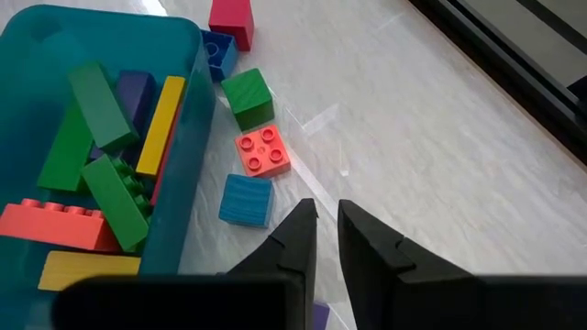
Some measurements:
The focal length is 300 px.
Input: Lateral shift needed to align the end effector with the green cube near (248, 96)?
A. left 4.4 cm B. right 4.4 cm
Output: A. left 4.4 cm
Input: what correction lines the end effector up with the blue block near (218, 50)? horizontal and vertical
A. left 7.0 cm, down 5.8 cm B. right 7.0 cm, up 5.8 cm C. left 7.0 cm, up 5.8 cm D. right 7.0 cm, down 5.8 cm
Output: C. left 7.0 cm, up 5.8 cm
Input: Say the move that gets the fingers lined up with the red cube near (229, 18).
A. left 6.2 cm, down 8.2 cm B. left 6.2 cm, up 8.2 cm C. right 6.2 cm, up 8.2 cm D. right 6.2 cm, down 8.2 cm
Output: B. left 6.2 cm, up 8.2 cm
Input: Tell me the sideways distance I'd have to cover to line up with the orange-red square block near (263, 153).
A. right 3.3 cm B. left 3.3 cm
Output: B. left 3.3 cm
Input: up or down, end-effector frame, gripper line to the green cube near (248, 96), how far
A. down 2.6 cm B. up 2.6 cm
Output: B. up 2.6 cm
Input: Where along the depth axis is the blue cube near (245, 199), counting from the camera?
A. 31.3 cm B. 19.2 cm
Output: B. 19.2 cm
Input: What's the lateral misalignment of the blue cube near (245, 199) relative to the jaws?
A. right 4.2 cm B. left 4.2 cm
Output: B. left 4.2 cm
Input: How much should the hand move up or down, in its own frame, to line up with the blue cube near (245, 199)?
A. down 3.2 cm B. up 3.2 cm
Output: A. down 3.2 cm
